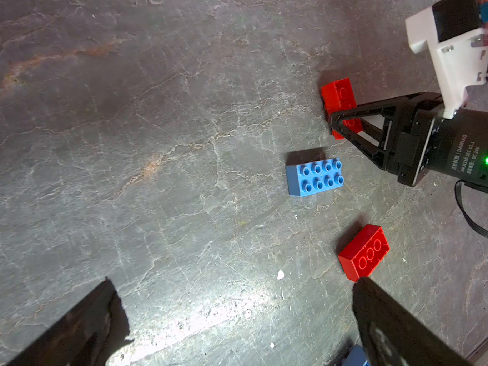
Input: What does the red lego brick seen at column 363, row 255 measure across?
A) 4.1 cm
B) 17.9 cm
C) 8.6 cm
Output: A) 4.1 cm
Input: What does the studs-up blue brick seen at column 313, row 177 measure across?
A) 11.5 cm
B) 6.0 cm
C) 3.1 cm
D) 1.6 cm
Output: C) 3.1 cm
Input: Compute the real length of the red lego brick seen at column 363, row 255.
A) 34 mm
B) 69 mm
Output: B) 69 mm
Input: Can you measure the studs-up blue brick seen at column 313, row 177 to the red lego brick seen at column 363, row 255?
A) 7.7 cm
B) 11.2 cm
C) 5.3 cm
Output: B) 11.2 cm
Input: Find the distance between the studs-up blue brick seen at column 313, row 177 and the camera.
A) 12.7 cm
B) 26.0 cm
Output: B) 26.0 cm
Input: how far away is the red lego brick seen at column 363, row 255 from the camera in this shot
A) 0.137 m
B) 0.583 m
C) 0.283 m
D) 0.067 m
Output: C) 0.283 m
